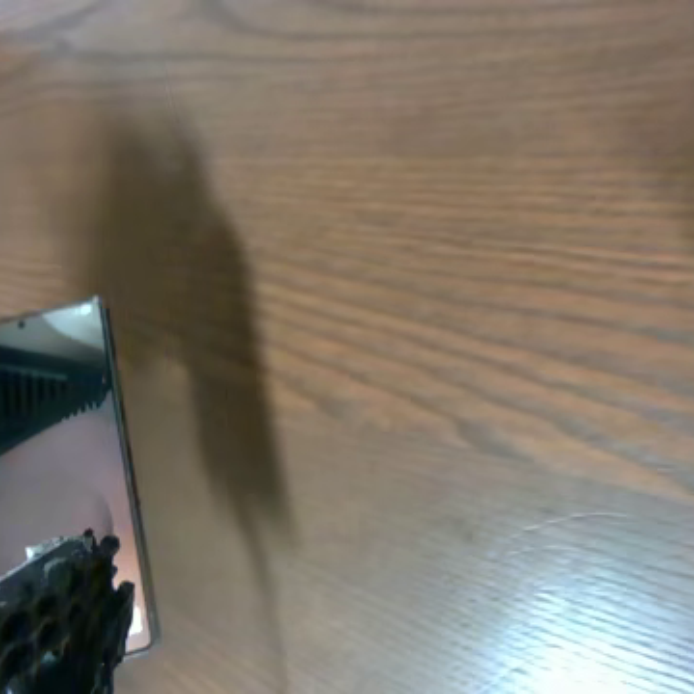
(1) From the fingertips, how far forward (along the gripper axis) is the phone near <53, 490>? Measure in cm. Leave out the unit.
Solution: 15.3
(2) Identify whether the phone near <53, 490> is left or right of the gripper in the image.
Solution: left
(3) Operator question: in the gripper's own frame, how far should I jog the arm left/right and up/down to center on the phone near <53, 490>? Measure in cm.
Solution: left 15.8 and down 10.4
